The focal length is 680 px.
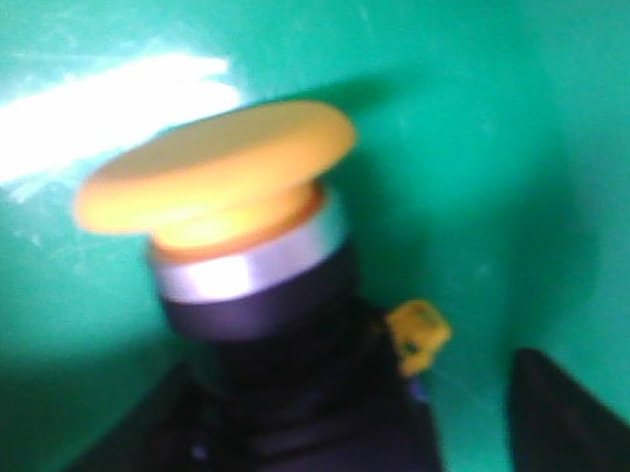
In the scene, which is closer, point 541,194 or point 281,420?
point 281,420

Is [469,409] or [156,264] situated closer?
[156,264]

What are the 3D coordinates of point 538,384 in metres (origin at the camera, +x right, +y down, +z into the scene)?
(0.033, 0.022, 0.098)

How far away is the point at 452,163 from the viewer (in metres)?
0.116

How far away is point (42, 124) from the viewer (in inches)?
4.44

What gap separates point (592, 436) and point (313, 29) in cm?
7.3

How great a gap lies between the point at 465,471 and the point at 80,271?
8.1 centimetres

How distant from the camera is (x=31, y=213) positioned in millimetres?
117

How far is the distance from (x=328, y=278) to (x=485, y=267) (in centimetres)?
4.2

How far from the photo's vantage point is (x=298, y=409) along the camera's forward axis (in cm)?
9.4

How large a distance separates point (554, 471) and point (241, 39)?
7.8 centimetres

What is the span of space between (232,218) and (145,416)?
0.031 m

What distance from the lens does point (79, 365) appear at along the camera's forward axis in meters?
0.124

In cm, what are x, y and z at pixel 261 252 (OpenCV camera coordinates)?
(-0.7, 0.2, 8.7)

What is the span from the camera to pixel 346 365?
95mm

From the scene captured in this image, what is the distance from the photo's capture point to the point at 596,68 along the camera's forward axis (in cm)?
11.3

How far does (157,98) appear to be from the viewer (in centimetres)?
11.2

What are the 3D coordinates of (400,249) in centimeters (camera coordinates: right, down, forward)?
(1.5, 0.2, 12.0)

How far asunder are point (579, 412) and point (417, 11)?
66 mm

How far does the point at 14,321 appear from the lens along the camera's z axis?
12.2 cm
